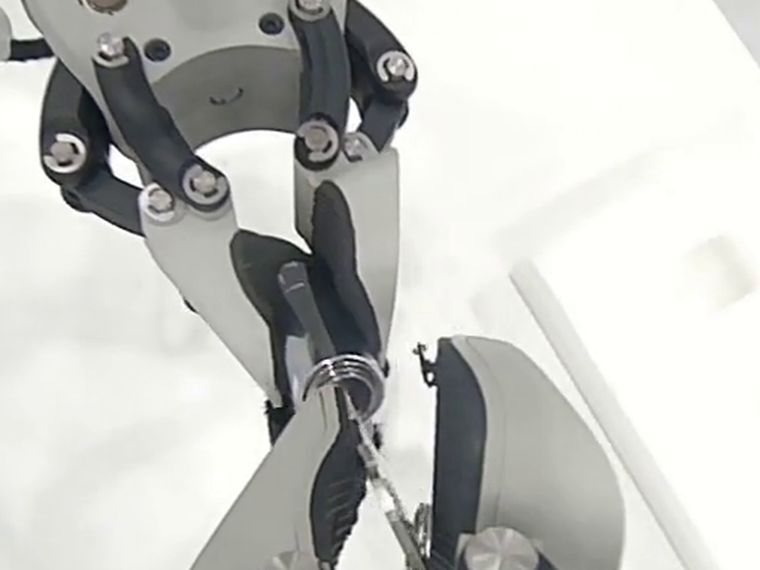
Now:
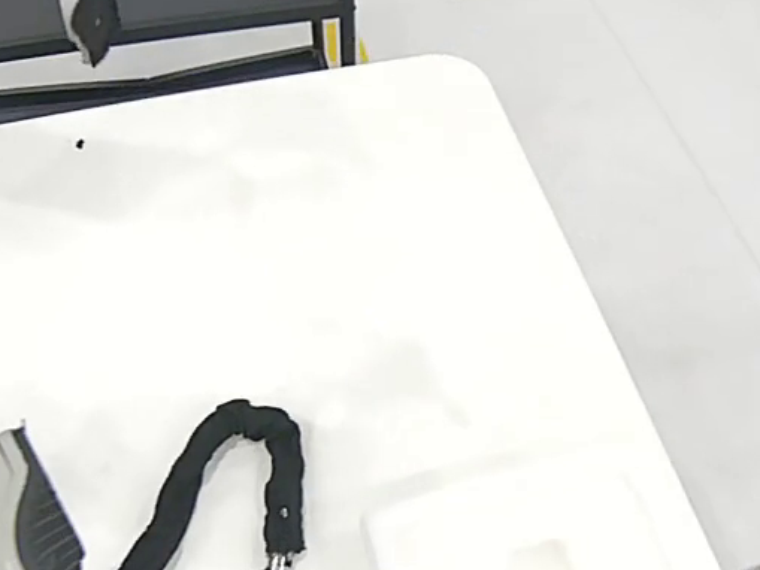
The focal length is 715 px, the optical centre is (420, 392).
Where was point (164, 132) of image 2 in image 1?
out of view
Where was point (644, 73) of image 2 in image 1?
out of view
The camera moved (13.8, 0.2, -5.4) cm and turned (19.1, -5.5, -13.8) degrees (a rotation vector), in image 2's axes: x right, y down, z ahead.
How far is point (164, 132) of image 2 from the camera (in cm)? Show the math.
Match in image 1: out of view, so can't triangulate
Estimated depth ≈ 64.6 cm
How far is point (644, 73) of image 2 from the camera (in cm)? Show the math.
Match in image 1: out of view, so can't triangulate
Estimated depth ≈ 156.2 cm
